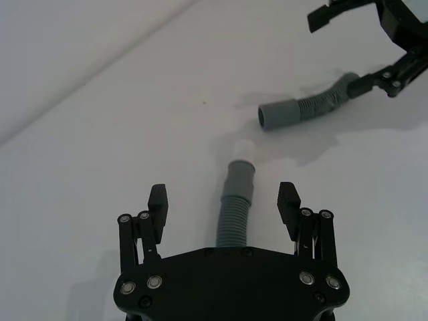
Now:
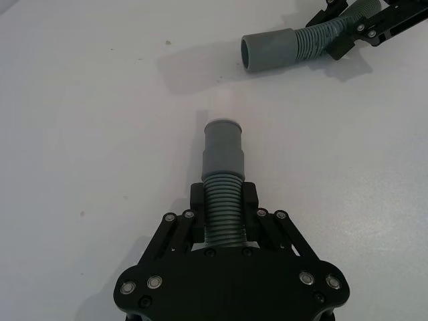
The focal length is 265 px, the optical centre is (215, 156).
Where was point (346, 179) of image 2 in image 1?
[344, 233]
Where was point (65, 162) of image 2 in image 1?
[129, 199]
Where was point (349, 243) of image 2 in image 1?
hidden
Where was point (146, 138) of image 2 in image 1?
[190, 187]
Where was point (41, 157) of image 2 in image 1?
[113, 194]
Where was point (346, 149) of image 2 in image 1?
[346, 209]
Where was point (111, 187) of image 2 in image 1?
hidden
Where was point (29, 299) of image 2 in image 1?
[90, 298]
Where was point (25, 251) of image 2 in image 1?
[92, 261]
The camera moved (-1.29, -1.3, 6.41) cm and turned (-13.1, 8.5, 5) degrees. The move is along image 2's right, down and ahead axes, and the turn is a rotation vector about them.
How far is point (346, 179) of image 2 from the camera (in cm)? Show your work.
In image 1: (344, 233)
Lens distortion: small
Without the rotation = (344, 233) rotated by (13.1, -8.5, -5) degrees = (298, 159)
Parallax in x = 298 - 346 = -48 px
Pixels from centre = 298 - 215 = 83 px
Depth = (focal length * move right - pixels from centre * move ahead) / parallax = (265 * (-1.29) - 83 * 6.41) / (-48) = (-341.85 - 532.03) / (-48) = -873.88 / (-48) = 18.2 cm
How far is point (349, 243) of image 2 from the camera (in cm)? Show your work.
In image 1: hidden, so can't triangulate
Depth: about 16.6 cm
